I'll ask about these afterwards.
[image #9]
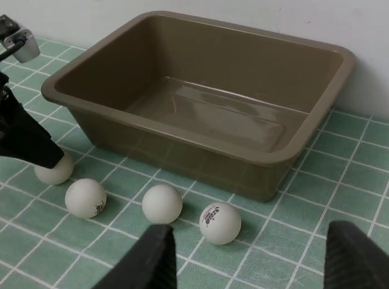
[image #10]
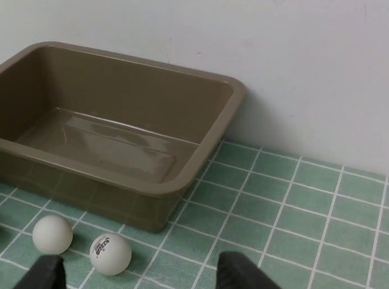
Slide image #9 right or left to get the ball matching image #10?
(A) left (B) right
A
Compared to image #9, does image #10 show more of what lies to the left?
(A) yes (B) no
B
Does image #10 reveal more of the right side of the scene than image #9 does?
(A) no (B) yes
B
